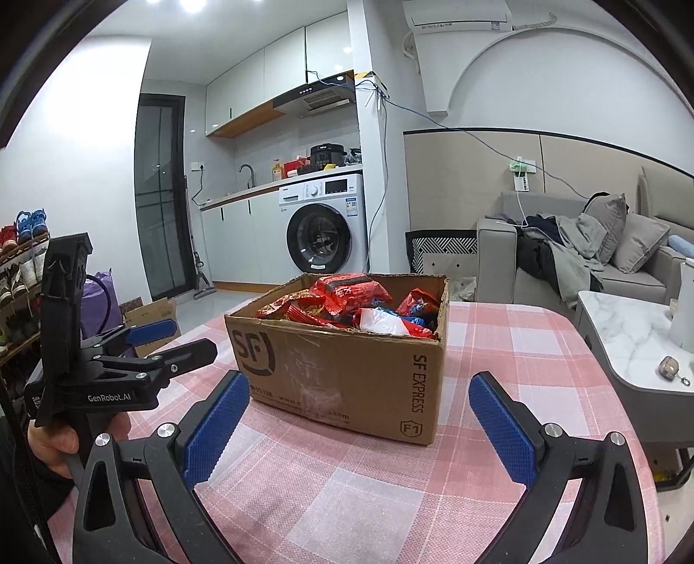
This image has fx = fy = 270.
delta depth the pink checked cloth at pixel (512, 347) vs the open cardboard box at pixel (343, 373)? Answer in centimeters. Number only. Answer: 13.7
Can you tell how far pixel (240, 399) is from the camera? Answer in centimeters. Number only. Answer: 9.6
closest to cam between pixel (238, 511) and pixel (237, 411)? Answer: pixel (237, 411)
